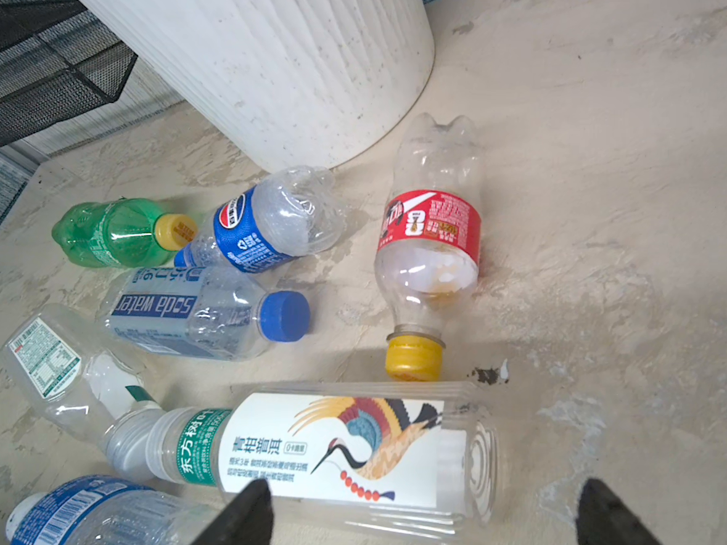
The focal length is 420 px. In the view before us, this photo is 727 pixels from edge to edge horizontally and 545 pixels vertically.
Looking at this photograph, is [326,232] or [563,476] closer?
[563,476]

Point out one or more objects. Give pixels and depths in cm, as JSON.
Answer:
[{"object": "white-labelled bottle", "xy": [353, 449], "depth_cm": 17.9}]

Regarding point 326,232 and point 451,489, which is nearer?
point 451,489

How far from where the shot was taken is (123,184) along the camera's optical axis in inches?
23.00

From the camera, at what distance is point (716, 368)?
0.173m

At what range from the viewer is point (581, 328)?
0.213 m

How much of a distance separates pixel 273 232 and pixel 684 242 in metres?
0.256

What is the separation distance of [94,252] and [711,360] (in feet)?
1.582

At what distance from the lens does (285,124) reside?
347 millimetres

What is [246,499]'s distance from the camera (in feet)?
0.294

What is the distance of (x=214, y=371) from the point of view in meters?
0.339

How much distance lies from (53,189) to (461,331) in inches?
27.32

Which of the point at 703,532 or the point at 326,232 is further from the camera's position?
the point at 326,232

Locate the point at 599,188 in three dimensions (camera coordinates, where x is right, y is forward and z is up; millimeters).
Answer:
(150, 246, 50)

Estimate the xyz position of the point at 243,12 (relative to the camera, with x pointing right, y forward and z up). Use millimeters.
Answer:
(-73, 277, 153)

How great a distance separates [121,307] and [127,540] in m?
0.156

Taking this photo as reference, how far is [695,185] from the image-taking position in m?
0.216

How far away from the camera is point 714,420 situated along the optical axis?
0.542 feet
